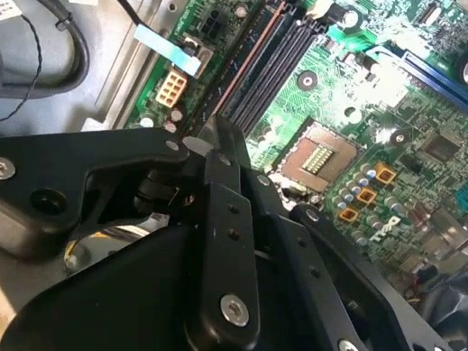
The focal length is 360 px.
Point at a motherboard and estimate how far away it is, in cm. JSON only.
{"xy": [345, 45], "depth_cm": 19.7}
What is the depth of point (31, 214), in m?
0.064
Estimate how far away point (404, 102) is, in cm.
21.5
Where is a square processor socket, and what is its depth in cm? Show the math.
Pixel: (316, 160)
Opposite edges: (301, 183), (337, 133)
Span in pixels = √((337 - 301)² + (183 - 133)²) = 62 px
True span ≈ 4.0 cm
Distance from the camera = focal length × true span / span in pixels = 360 × 4.0 / 62 = 23.2 cm
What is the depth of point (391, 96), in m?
0.213
